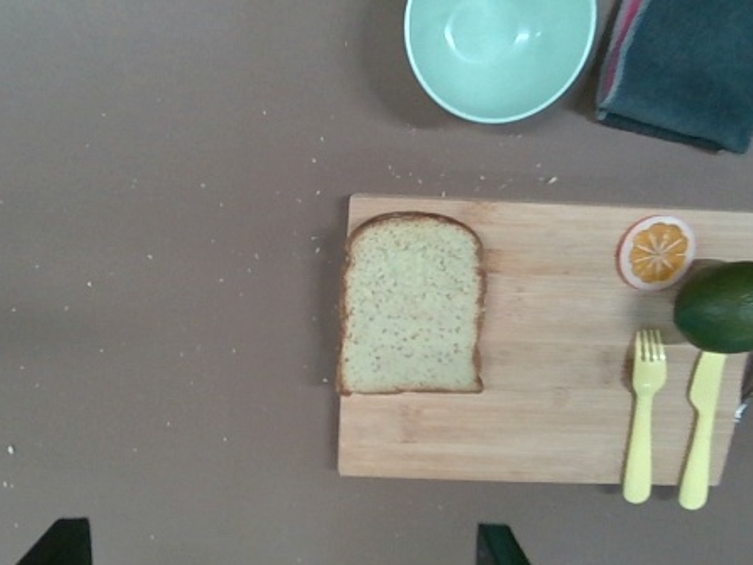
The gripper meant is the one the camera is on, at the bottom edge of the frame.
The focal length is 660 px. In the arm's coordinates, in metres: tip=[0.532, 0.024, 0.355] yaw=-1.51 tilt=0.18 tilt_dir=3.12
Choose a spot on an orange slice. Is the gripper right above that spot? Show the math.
Orange slice: at (657, 251)
Going straight down, the gripper lands at: (319, 243)
Error right in the image ~ 0.253 m
Error up in the image ~ -0.002 m
Image right, in the arm's axes = (cos(yaw), sin(yaw)) = (cos(-1.51), sin(-1.51)) = (0.061, -0.998)
Image up, in the arm's axes = (-sin(yaw), cos(yaw)) = (0.998, 0.061)
Move = error right * image right + error up * image up = 0.253 * (0.061, -0.998) + (-0.002) * (0.998, 0.061) = (0.013, -0.253) m
Goal = tip + move = (0.532, 0.024) + (0.013, -0.253) = (0.545, -0.229) m
Length of the move = sqrt(0.013**2 + (-0.253)**2) = 0.253 m
Lined up (within 0.02 m)? 0.253 >= 0.02, so no
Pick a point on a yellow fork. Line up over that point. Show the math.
Yellow fork: at (650, 357)
Going straight down, the gripper lands at: (319, 243)
Error right in the image ~ 0.258 m
Error up in the image ~ -0.087 m
Image right, in the arm's axes = (cos(yaw), sin(yaw)) = (cos(-1.51), sin(-1.51)) = (0.061, -0.998)
Image up, in the arm's axes = (-sin(yaw), cos(yaw)) = (0.998, 0.061)
Move = error right * image right + error up * image up = 0.258 * (0.061, -0.998) + (-0.087) * (0.998, 0.061) = (-0.071, -0.263) m
Goal = tip + move = (0.532, 0.024) + (-0.071, -0.263) = (0.461, -0.239) m
Length of the move = sqrt((-0.071)**2 + (-0.263)**2) = 0.272 m
Lined up before the move (within 0.02 m)? 0.272 >= 0.02, so no
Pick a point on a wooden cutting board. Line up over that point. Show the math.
Wooden cutting board: at (549, 420)
Going straight down, the gripper lands at: (319, 243)
Error right in the image ~ 0.187 m
Error up in the image ~ -0.147 m
Image right, in the arm's axes = (cos(yaw), sin(yaw)) = (cos(-1.51), sin(-1.51)) = (0.061, -0.998)
Image up, in the arm's axes = (-sin(yaw), cos(yaw)) = (0.998, 0.061)
Move = error right * image right + error up * image up = 0.187 * (0.061, -0.998) + (-0.147) * (0.998, 0.061) = (-0.135, -0.196) m
Goal = tip + move = (0.532, 0.024) + (-0.135, -0.196) = (0.397, -0.172) m
Length of the move = sqrt((-0.135)**2 + (-0.196)**2) = 0.238 m
Lined up before the move (within 0.02 m)? 0.238 >= 0.02, so no
